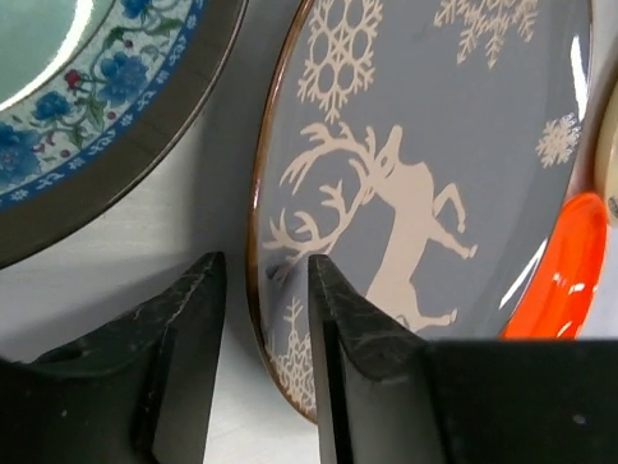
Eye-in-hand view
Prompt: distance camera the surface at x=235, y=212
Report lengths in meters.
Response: 0.150

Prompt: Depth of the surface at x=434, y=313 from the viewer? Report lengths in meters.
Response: 0.233

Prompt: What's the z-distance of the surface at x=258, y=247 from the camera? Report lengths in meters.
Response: 0.131

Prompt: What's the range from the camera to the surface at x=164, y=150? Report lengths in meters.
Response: 0.107

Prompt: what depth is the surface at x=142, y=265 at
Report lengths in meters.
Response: 0.133

